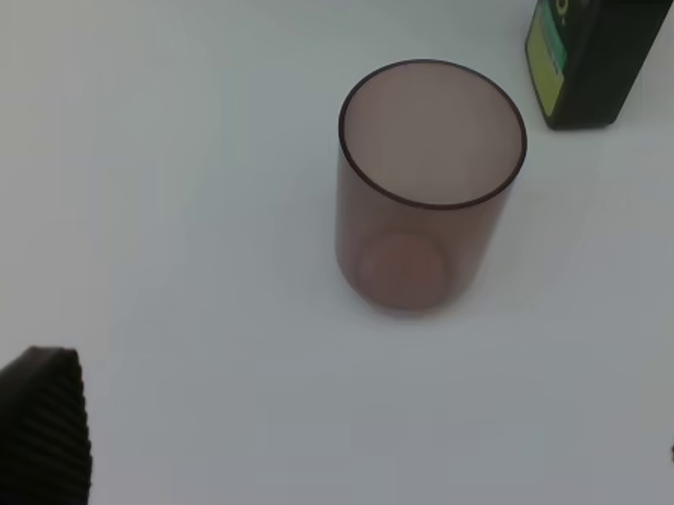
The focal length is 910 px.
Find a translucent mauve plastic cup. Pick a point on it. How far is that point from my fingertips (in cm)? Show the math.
Where the fingertips would meet: at (383, 369), depth ≈ 12.4 cm
Translucent mauve plastic cup: at (432, 135), depth ≈ 38.5 cm
Ahead = object depth - fingertip depth = 38.5 - 12.4 = 26.1 cm
Right of the fingertips ≈ 2.8 cm
Down from the fingertips ≈ -3.4 cm
Straight-line distance = sqrt(ahead^2 + right^2 + down^2) = sqrt(26.1^2 + 2.8^2 + (-3.4)^2) = 26.5 cm
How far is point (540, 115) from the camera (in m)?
0.485
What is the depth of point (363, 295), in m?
0.403
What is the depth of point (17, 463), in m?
0.100
